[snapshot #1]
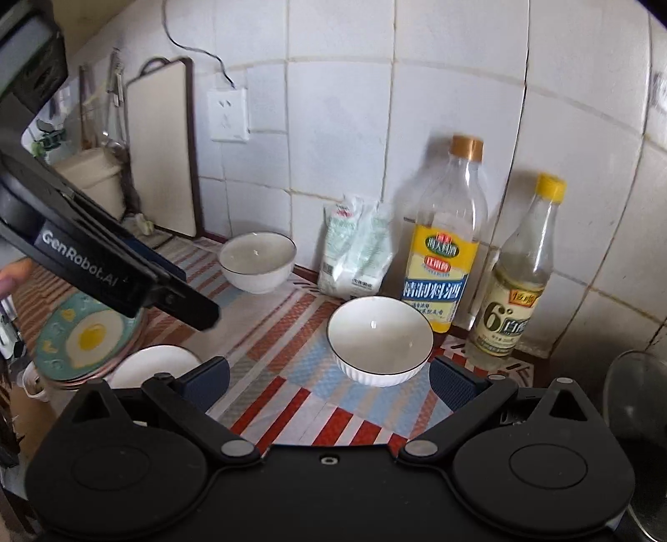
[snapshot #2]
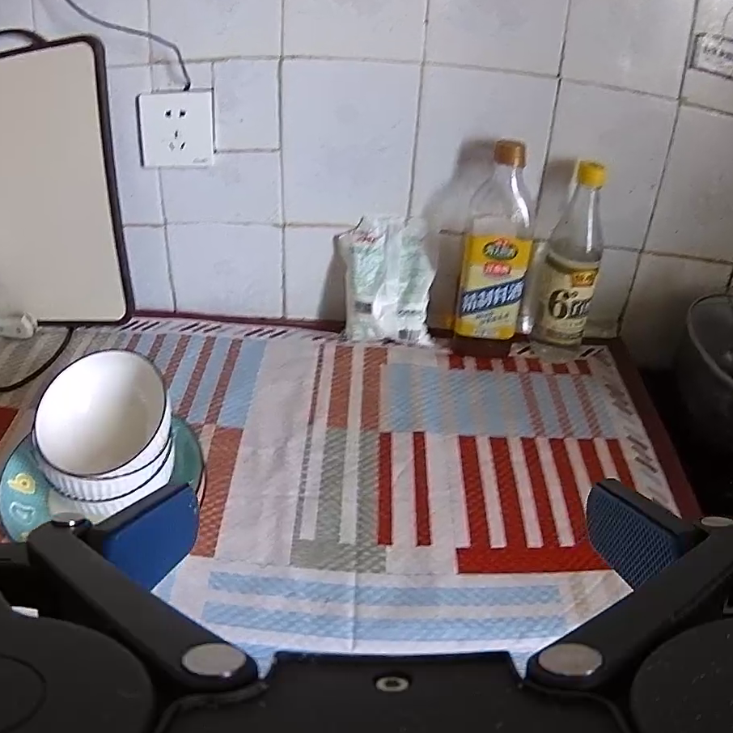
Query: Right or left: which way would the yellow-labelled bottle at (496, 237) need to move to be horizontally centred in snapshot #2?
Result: left
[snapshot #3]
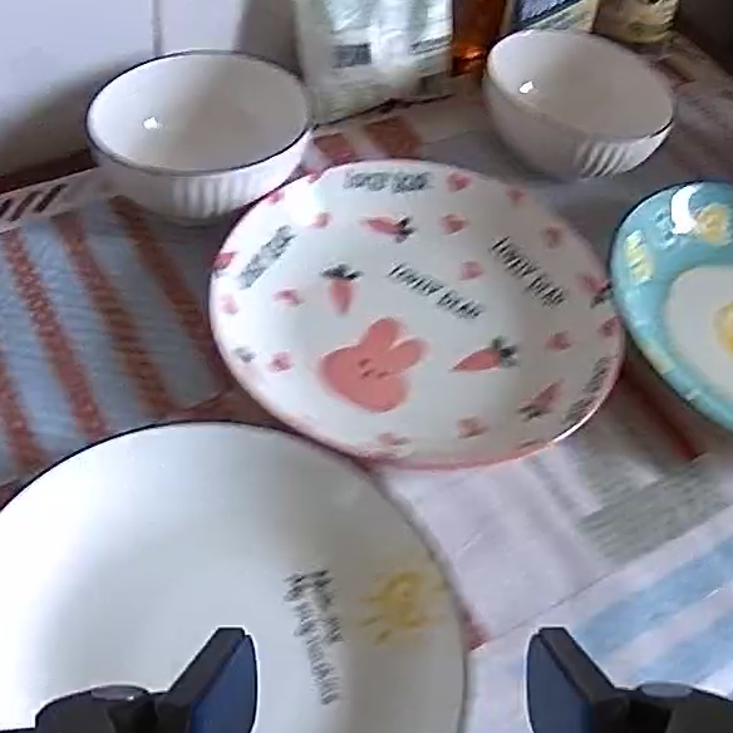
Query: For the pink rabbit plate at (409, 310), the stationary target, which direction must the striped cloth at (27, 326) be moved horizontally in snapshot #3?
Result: right
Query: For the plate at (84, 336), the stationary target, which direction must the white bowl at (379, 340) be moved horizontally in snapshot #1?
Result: left
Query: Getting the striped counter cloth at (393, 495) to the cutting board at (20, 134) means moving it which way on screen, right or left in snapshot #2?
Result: left
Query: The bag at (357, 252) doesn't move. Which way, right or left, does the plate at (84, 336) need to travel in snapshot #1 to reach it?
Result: right
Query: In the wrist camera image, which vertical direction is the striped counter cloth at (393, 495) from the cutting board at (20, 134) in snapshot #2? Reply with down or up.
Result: down
